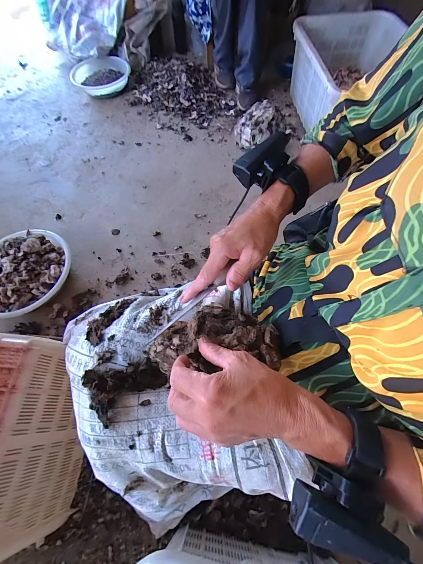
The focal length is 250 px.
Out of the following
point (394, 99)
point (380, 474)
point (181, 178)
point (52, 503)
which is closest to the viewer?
point (380, 474)

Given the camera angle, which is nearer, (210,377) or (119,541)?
(210,377)

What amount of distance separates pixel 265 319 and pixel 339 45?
5.176ft

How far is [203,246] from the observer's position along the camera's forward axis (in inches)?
35.23

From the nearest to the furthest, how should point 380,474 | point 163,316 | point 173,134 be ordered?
point 380,474 < point 163,316 < point 173,134

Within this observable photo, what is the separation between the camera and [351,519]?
16.9cm

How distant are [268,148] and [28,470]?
66.7cm

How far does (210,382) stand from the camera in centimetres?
20.7

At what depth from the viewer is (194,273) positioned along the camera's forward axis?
2.781 ft

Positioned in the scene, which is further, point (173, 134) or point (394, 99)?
point (173, 134)

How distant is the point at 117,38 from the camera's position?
140.6 cm

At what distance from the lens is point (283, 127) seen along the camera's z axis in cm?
101.8

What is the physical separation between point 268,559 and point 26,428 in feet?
1.655

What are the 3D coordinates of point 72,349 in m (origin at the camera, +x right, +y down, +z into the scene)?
(-0.221, 0.107, 0.391)

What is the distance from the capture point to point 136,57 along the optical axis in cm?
141.4

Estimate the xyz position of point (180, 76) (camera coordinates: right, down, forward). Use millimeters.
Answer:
(-165, -1087, 1301)

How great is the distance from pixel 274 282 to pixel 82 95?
1.631 meters

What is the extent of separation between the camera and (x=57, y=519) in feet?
1.714

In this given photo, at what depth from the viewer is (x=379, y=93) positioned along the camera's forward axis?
9.62 inches

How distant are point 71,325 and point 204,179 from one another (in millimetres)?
790

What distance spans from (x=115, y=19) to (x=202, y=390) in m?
2.010

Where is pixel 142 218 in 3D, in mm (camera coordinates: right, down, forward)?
(-271, -249, 967)
